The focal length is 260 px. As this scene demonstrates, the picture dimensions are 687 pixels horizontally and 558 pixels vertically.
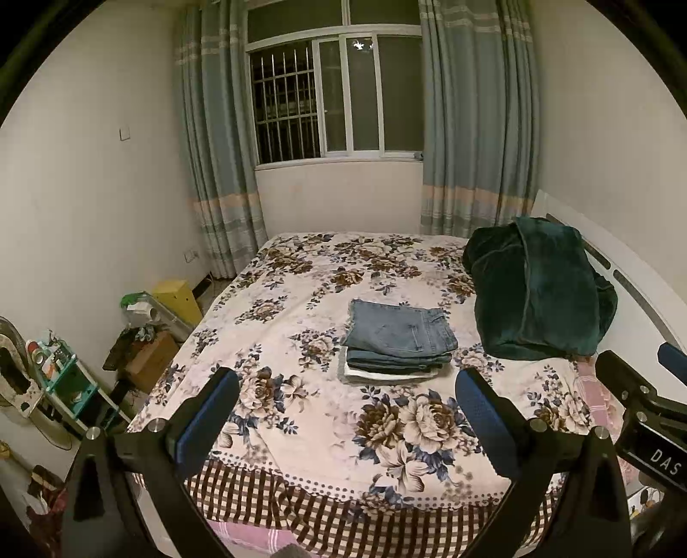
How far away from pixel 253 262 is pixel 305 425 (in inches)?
52.00

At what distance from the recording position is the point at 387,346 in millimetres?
823

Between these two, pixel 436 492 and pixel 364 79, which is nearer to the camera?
pixel 436 492

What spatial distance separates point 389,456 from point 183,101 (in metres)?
2.937

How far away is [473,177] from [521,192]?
17.00 inches

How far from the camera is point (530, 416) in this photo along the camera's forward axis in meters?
0.739

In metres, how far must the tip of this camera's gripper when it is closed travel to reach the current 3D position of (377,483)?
0.735

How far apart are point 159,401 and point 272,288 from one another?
2.932 feet

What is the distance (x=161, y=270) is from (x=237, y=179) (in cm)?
106.1

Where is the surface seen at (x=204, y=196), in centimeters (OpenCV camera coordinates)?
(-133.7, -93.8, 213.3)

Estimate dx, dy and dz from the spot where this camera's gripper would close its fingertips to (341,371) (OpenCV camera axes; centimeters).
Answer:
(-1.3, 25.9, 86.7)

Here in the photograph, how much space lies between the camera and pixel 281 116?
203.1cm

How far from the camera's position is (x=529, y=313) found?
0.913 meters

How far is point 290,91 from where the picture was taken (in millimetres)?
1876

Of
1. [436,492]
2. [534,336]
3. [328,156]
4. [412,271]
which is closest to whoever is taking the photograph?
[436,492]

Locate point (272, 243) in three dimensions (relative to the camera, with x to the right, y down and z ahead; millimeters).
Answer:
(-581, -420, 2037)

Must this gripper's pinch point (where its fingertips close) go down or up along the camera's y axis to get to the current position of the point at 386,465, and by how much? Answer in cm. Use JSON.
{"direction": "down", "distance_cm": 48.7}

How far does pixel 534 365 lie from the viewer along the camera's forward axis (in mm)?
923

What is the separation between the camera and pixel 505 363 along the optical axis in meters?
0.964

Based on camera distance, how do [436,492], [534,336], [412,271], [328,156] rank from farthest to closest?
[328,156] → [412,271] → [534,336] → [436,492]

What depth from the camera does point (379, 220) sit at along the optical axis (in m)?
2.148

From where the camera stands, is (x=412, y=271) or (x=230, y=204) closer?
(x=412, y=271)

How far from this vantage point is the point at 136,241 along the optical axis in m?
1.615

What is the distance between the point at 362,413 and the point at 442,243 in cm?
141.4

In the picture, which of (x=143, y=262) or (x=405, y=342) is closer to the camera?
(x=405, y=342)

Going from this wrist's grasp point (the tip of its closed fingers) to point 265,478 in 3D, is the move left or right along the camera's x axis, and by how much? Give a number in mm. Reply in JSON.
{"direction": "left", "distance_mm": 243}

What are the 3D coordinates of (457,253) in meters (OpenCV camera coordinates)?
(0.769, -0.286, 1.683)
